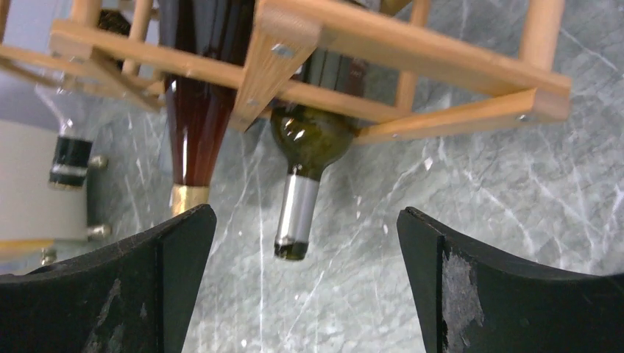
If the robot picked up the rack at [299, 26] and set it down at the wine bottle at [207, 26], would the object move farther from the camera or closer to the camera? farther
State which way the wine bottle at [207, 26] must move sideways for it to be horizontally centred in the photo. right
